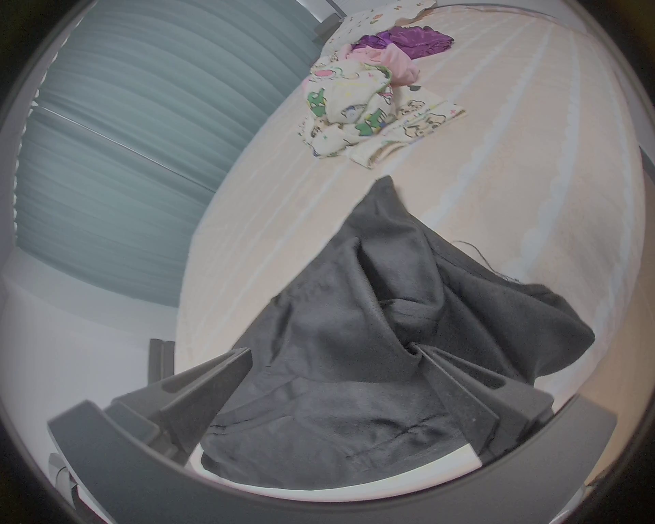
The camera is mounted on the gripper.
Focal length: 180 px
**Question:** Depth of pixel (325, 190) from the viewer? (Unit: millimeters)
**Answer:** That's 236mm.

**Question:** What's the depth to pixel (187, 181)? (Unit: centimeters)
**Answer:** Maybe 114.3cm.

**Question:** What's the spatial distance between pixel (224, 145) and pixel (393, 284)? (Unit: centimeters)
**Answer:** About 160.9cm.

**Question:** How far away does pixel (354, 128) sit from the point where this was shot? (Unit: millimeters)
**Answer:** Its depth is about 198mm.

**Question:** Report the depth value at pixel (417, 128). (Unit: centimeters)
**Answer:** That's 16.5cm.

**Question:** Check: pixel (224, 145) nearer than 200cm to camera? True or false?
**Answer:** true

